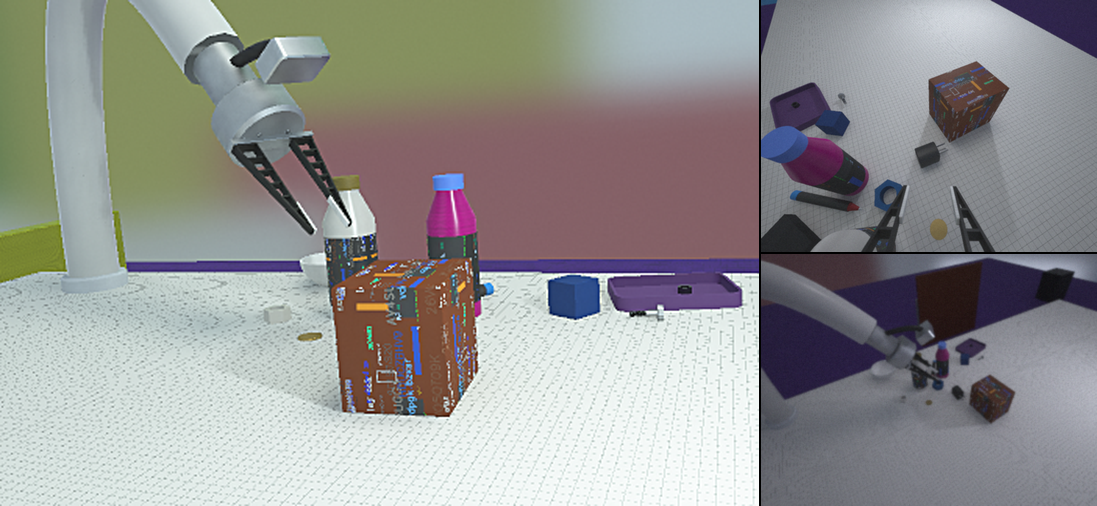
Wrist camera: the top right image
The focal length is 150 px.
Input: Find the depth of the bottle @ (815,161).
Output: about 14.2 cm
Input: Could you check which is nearer to the camera, the block @ (832,122) or the spot at (933,222)?
Output: the spot at (933,222)
Input: What's the z-distance of the coin @ (938,229) from the camera?
Output: about 20.4 cm
